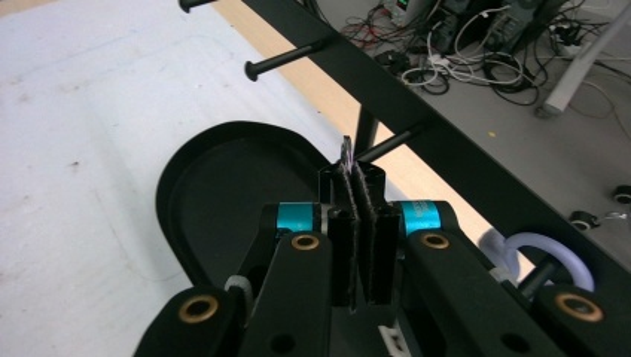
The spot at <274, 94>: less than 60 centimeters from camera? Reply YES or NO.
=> YES
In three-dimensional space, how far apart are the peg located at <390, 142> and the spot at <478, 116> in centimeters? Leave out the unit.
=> 135.9
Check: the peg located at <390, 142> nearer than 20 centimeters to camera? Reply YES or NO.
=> YES
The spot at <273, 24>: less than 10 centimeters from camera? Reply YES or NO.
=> NO
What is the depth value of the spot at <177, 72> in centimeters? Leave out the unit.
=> 40.5
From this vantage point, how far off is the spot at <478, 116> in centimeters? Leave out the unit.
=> 130.7
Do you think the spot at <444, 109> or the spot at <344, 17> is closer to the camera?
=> spot at <444, 109>
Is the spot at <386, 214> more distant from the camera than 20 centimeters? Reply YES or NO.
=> NO
